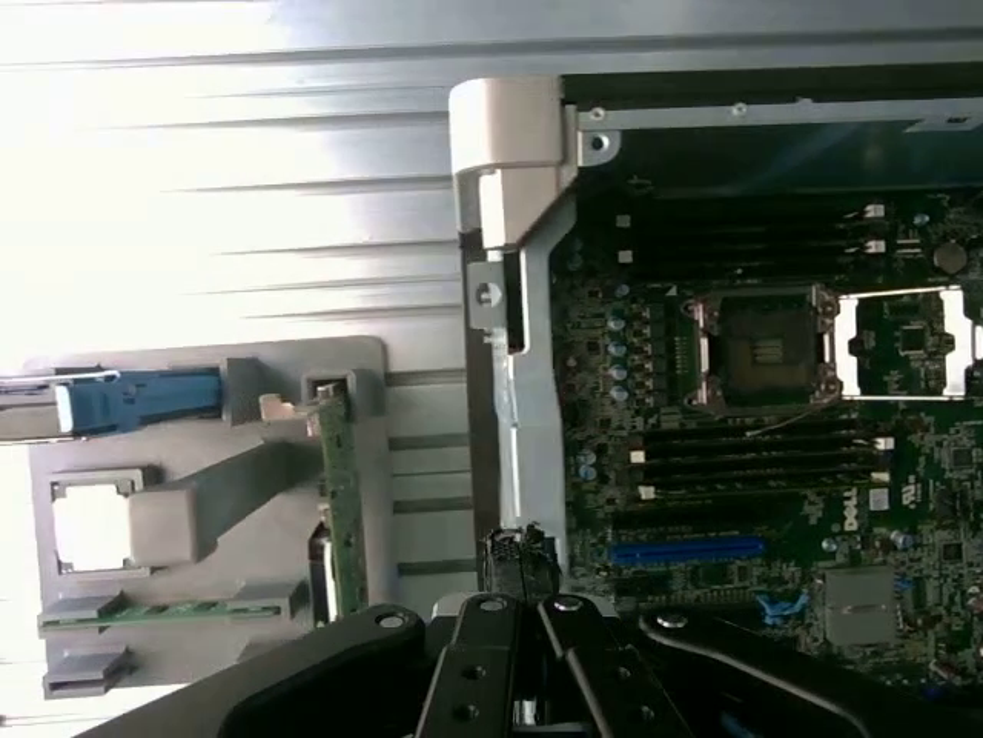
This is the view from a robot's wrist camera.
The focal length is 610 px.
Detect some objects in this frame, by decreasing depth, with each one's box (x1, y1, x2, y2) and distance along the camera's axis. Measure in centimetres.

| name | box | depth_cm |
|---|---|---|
| green motherboard | [551, 191, 983, 701] | 36.1 |
| open computer chassis | [452, 65, 983, 703] | 35.9 |
| green expansion card | [316, 383, 367, 617] | 30.7 |

